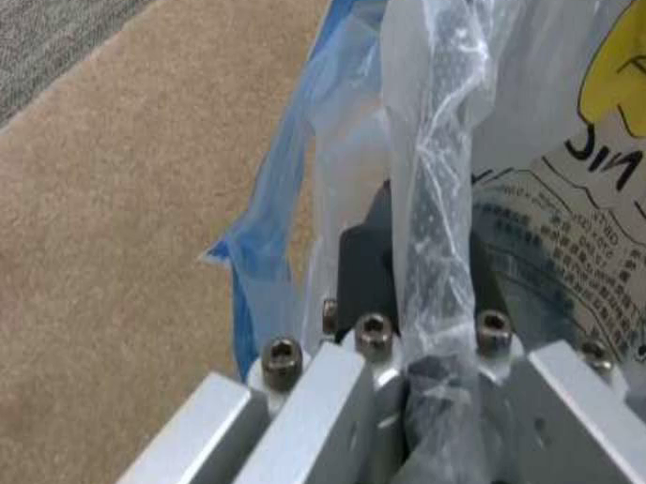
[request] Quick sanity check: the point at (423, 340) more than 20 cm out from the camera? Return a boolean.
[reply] False
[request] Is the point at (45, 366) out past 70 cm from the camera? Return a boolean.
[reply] False
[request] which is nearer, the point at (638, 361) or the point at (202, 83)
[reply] the point at (638, 361)
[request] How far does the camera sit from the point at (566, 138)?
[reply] Its depth is about 23.4 cm.
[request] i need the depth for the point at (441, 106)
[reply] About 11.5 cm from the camera.
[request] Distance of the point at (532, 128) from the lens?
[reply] Roughly 22.7 cm.
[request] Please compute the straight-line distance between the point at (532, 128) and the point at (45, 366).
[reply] It's about 40.7 cm.
